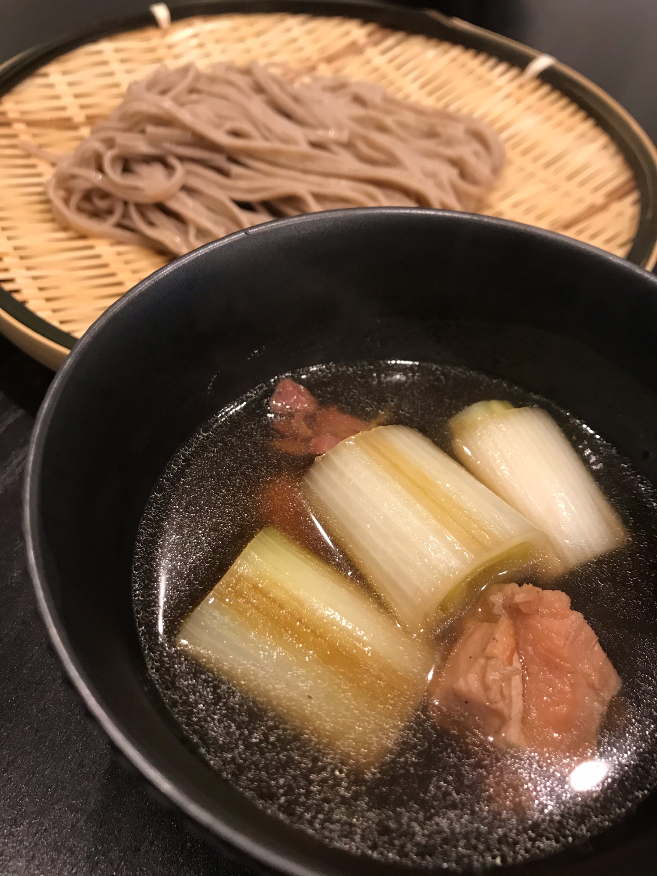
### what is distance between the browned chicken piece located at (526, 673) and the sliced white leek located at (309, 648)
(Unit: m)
0.039

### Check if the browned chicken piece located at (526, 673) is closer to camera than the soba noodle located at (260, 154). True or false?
True.

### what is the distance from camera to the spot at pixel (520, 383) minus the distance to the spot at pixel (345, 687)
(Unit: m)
0.051

